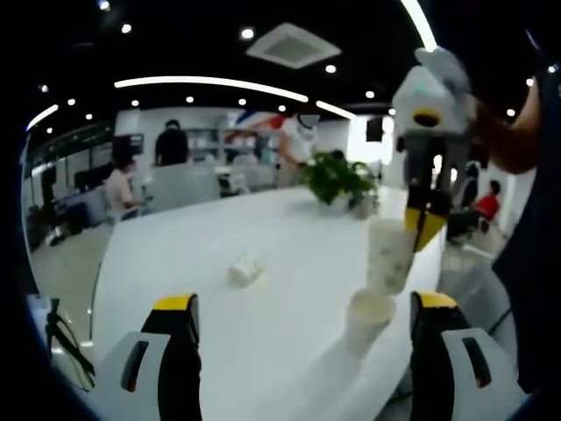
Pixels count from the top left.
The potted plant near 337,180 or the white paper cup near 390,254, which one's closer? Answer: the white paper cup
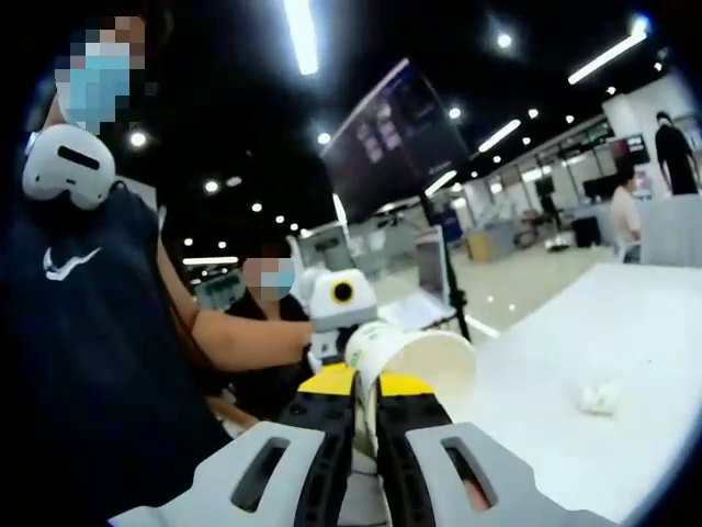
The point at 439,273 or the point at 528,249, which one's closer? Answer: the point at 439,273
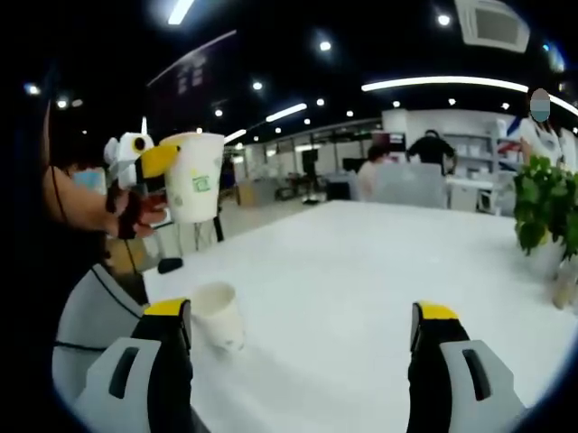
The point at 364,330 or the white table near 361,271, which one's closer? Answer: the point at 364,330
